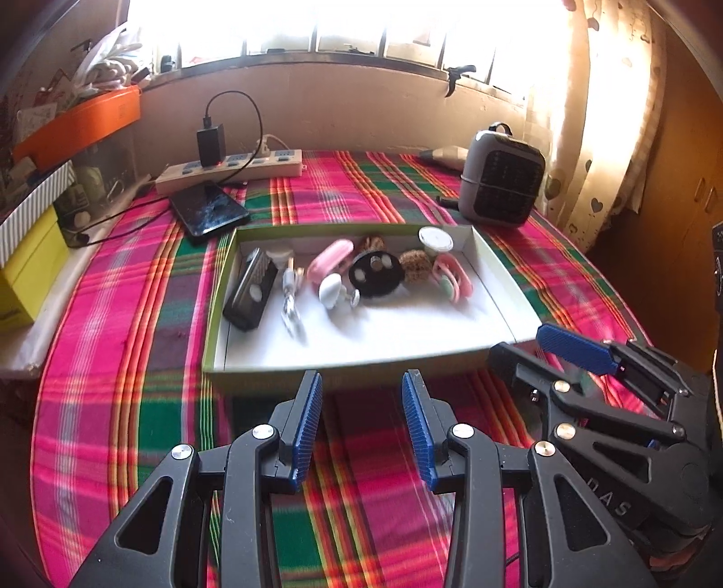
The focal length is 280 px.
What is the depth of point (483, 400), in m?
0.180
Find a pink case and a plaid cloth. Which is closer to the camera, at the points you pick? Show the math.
Pink case: at (332, 258), depth ≈ 22.7 cm
Plaid cloth: at (362, 538), depth ≈ 11.5 cm
Comparison: 11.5 < 22.7
Closer to the camera: plaid cloth
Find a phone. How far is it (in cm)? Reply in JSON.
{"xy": [204, 209], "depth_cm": 29.5}
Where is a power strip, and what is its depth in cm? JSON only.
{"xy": [282, 164], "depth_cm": 37.6}
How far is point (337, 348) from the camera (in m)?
0.197
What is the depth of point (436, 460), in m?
0.069
